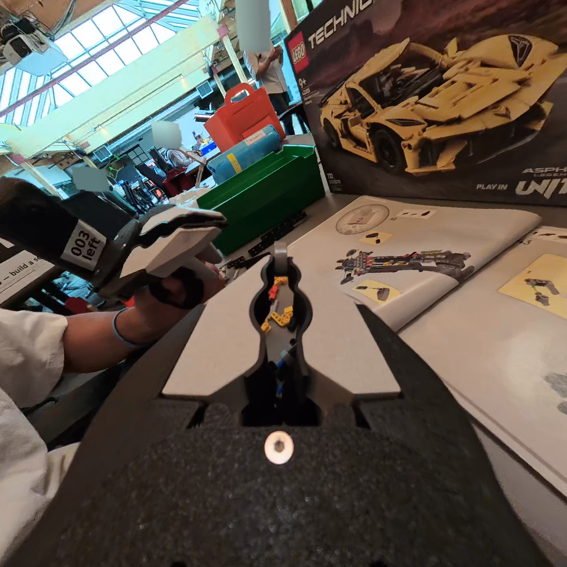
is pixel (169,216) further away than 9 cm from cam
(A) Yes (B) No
(A) Yes
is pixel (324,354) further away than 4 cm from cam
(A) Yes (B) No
(A) Yes
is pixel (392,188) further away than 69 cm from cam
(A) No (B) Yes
(A) No
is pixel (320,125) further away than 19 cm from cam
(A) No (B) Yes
(B) Yes
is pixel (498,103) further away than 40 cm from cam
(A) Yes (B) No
(B) No
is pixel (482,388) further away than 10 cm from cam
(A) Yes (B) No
(A) Yes
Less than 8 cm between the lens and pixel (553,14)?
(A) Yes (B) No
(B) No
